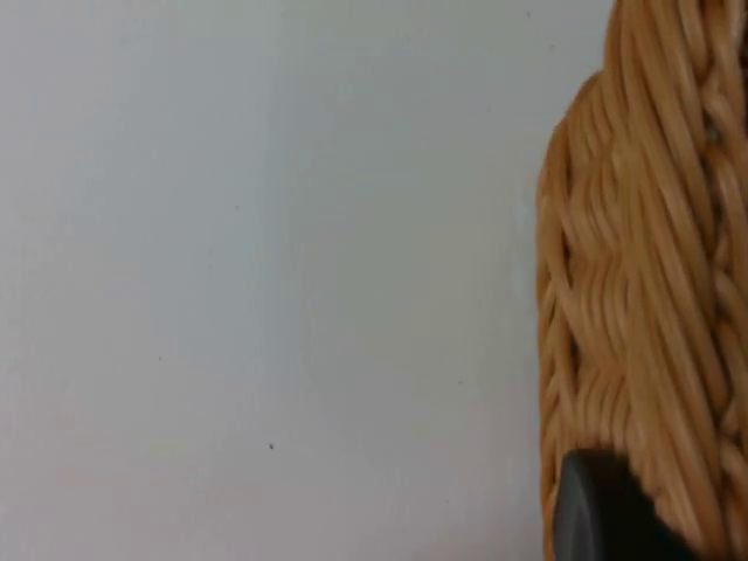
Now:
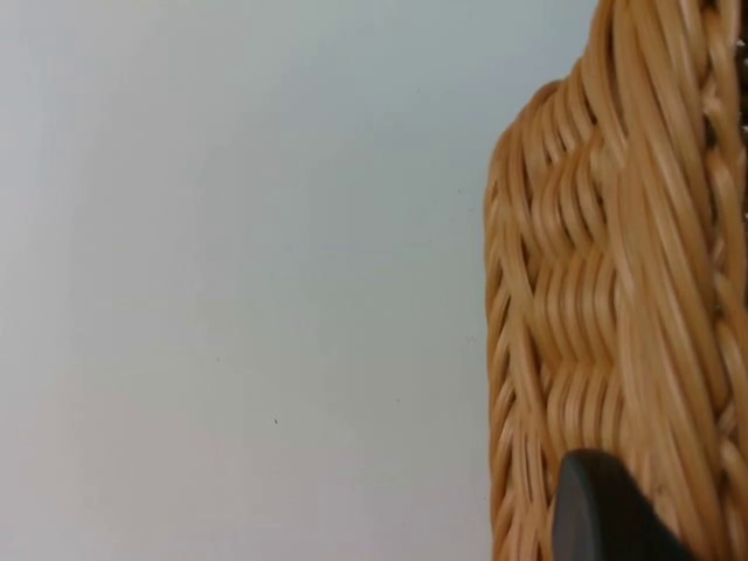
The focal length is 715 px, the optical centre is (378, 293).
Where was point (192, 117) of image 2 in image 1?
out of view
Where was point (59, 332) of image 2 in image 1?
out of view
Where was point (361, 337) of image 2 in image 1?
[400, 279]
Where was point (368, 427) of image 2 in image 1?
[424, 422]
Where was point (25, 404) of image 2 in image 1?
out of view
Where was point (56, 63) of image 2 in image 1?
out of view
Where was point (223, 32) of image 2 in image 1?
out of view
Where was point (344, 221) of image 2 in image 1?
[353, 85]
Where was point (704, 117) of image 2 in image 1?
moved
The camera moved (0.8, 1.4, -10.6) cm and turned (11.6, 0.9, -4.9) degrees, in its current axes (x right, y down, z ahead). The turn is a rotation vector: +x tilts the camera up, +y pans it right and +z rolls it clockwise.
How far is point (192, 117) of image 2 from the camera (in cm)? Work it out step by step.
In image 1: out of view, so can't triangulate
Depth: about 26.9 cm
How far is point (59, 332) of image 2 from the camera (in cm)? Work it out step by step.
In image 1: out of view, so can't triangulate
Depth: about 23.3 cm
